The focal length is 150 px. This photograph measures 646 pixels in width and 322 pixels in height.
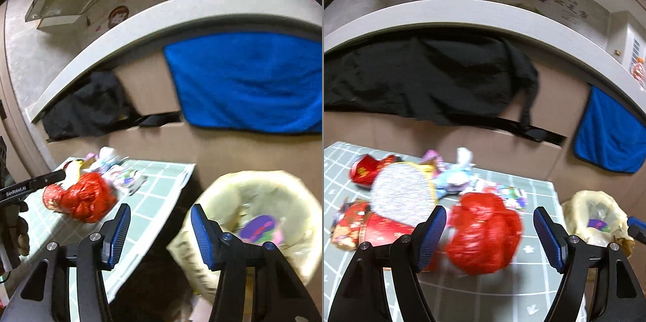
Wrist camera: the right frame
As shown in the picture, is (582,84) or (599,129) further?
(599,129)

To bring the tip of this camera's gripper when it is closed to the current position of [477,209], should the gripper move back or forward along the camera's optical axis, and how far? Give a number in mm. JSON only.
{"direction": "forward", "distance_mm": 41}

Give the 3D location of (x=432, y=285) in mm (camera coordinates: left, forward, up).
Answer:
(64, 129, -148)

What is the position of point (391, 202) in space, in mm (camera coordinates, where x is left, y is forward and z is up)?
(128, 174, -56)

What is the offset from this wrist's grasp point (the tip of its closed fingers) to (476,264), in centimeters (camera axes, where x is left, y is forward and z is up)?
(1.2, 0.1, -6.6)

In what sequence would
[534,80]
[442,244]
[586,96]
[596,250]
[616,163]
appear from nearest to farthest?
1. [596,250]
2. [442,244]
3. [534,80]
4. [586,96]
5. [616,163]

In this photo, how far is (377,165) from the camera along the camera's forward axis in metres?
0.210

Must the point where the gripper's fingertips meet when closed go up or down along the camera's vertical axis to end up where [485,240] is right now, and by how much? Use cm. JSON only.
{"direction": "down", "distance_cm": 4.3}

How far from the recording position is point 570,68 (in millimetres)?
211

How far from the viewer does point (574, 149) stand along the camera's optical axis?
28.9cm

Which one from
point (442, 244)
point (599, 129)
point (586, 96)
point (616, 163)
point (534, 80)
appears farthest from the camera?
point (616, 163)

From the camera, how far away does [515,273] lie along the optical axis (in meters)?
0.163

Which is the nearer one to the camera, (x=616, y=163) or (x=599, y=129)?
(x=599, y=129)

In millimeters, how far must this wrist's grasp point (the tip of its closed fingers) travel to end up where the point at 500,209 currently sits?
59

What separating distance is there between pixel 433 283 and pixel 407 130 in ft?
0.940

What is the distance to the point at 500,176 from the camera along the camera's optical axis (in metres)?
0.326

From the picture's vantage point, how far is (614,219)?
294mm

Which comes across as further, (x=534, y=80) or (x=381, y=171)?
(x=534, y=80)

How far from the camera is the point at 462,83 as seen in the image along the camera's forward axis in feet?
0.771

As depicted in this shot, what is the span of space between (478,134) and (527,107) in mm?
109

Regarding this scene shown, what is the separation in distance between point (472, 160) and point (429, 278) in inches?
9.56

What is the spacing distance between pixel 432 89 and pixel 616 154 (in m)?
0.454

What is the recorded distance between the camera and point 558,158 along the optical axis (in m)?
0.319

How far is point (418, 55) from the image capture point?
7.72 inches

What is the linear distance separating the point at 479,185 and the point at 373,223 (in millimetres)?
177

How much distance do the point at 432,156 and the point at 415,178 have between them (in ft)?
0.203

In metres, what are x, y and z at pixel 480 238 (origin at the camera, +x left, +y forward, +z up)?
(0.005, 0.143, -0.080)
